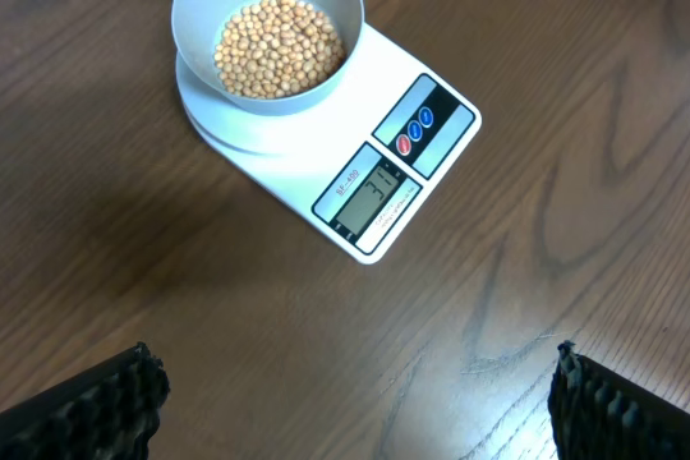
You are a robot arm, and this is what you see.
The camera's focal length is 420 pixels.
Figure out the distance from the fingertips to the display at (376, 191). Report lengths in centimeters. Tell me briefly. Answer: approx 22.3 cm
In the left-right direction, how far is the scale at (350, 159) from the fingers in centimeters? Tell me briefly. Answer: Should be 0.8 cm to the left.
Robot, how far forward along the gripper's axis is the scale at (350, 159) from your fingertips in centimeters? Tell me briefly. Answer: Roughly 22.9 cm ahead of the tips.
